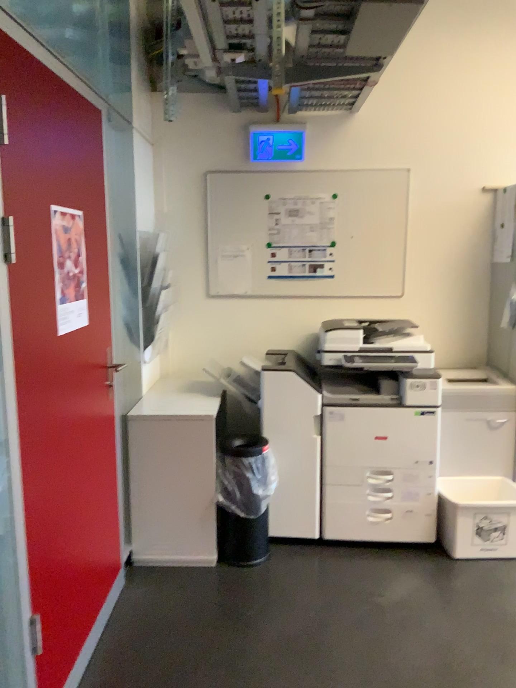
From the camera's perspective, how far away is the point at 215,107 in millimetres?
3355

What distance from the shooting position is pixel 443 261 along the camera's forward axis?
3.46m

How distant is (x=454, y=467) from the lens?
312cm

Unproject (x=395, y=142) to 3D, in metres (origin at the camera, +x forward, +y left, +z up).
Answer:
(3.36, -0.81, 1.14)

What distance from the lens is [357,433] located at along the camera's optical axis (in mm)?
2906

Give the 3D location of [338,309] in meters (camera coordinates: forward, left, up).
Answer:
(3.51, -0.50, 0.17)

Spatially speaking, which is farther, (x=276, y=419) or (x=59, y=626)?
(x=276, y=419)

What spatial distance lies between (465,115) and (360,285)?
3.76 feet

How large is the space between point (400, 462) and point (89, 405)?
1.61 metres

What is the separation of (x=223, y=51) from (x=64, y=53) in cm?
100

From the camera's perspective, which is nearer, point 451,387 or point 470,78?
point 451,387

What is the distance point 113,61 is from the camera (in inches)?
113

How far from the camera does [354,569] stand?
2.79 metres

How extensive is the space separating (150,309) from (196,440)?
2.57 ft

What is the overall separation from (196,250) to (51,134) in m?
1.72

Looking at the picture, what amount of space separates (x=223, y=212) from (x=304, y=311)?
30.6 inches

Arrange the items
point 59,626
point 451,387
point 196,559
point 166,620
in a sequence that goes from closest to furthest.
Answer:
1. point 59,626
2. point 166,620
3. point 196,559
4. point 451,387

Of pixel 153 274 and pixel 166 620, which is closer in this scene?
pixel 166 620

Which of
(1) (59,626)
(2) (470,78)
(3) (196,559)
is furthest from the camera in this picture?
(2) (470,78)

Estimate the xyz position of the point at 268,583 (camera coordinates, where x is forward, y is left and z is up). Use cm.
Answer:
(269, -6, -116)

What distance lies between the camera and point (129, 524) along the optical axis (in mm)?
2801

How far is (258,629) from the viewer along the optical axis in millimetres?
2355

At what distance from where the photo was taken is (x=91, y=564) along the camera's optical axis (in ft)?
7.29
